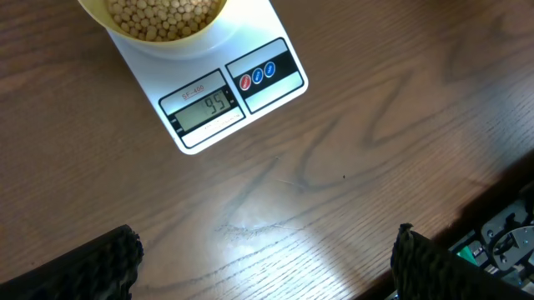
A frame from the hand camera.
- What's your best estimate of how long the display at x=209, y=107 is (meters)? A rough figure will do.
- 0.05 m
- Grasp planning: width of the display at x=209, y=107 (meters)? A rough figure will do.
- 0.02 m
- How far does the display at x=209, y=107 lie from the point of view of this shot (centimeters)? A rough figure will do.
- 27 cm
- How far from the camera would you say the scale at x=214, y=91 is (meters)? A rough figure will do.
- 0.27 m
